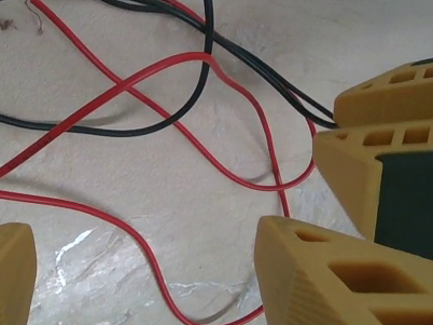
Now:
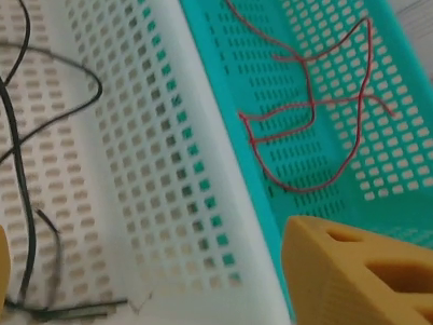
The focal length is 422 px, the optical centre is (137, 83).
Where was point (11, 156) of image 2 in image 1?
out of view
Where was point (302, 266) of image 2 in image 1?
on the gripper
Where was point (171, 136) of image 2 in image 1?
out of view
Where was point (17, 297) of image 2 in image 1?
out of view
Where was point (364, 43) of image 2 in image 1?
out of view
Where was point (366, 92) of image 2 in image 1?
out of view
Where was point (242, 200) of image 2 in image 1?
out of view
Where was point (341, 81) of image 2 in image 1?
out of view
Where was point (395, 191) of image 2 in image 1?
out of view
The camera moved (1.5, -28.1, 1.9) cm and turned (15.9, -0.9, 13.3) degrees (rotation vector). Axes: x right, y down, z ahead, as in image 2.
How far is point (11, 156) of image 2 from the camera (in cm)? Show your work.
Same point in image 1: out of view, so can't triangulate
Depth by eye ≈ 27.9 cm
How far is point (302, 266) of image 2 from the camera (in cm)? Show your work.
Same point in image 1: it moves with the camera, so can't triangulate
Depth by eye ≈ 8.4 cm
